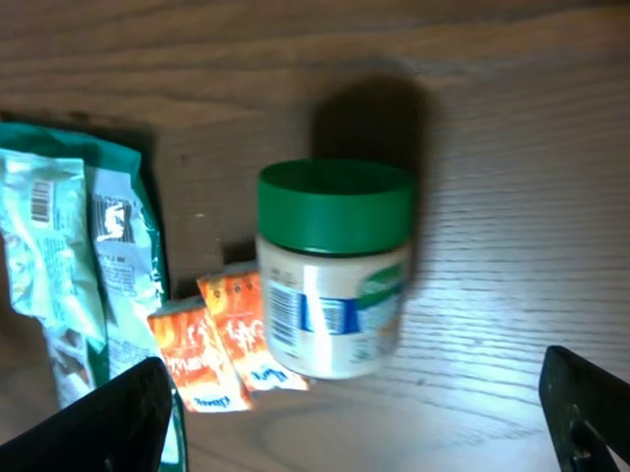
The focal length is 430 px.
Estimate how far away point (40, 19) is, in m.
0.252
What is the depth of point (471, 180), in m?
0.194
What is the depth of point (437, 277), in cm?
21.6
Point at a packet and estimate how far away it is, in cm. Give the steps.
Location: (231, 290)
Opposite edges: (224, 270), (275, 387)
Size in pixels = √((275 - 224)² + (387 - 270)²) = 128 px
True size ≈ 7.2 cm
Distance = focal length × true size / size in pixels = 430 × 7.2 / 128 = 24.2 cm
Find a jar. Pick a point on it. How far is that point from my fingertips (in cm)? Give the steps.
Where the fingertips would meet: at (344, 390), depth ≈ 9.5 cm
Jar: at (336, 203), depth ≈ 15.4 cm
Ahead = object depth - fingertip depth = 15.4 - 9.5 = 5.9 cm
Right of the fingertips ≈ -0.3 cm
Down from the fingertips ≈ -4.6 cm
Distance = √(ahead² + right² + down²) = √(5.9² + (-0.3)² + (-4.6)²) = 7.5 cm
